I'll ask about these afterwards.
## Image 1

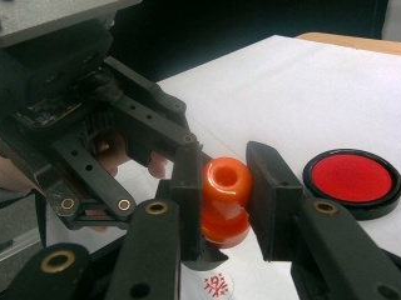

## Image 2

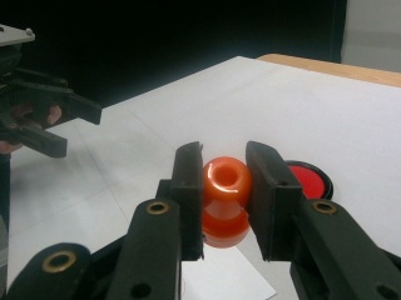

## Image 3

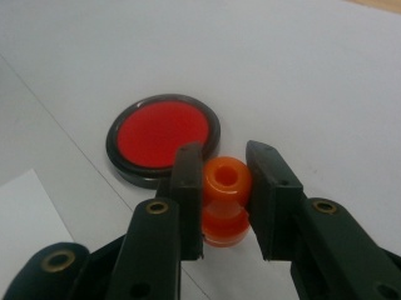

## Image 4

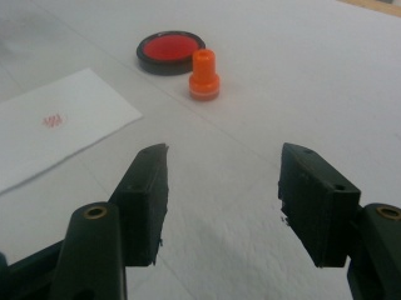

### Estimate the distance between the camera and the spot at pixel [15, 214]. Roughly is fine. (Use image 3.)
Roughly 15 centimetres

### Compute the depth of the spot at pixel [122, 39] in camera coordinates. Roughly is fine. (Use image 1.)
Roughly 58 centimetres

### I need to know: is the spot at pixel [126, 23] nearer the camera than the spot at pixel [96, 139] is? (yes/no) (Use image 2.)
No

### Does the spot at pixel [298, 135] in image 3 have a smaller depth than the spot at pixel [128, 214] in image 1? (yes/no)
No

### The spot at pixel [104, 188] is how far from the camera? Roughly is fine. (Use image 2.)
Roughly 31 centimetres

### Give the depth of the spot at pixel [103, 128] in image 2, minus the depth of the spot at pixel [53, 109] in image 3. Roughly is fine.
24 centimetres

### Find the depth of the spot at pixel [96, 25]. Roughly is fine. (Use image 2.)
Roughly 65 centimetres

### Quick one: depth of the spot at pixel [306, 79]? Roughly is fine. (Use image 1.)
Roughly 39 centimetres

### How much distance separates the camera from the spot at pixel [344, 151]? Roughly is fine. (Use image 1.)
Roughly 23 centimetres

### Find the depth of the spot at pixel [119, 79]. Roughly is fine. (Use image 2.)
Roughly 71 centimetres

